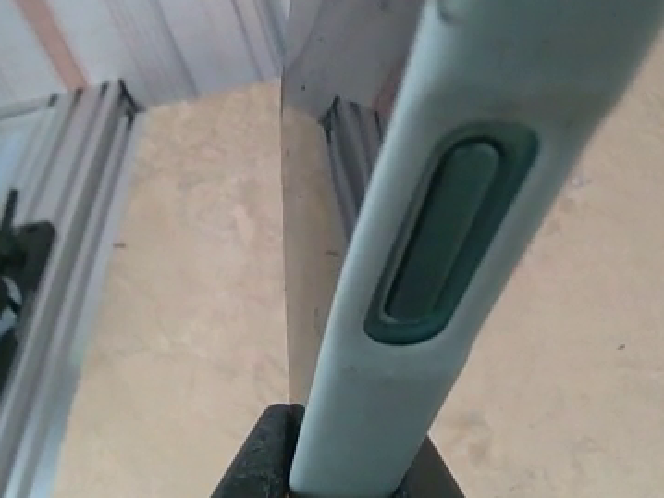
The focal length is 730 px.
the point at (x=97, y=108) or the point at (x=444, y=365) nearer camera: The point at (x=444, y=365).
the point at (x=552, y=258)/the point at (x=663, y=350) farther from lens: The point at (x=552, y=258).
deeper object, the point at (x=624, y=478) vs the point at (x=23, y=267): The point at (x=23, y=267).
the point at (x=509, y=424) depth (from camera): 15.5 inches.
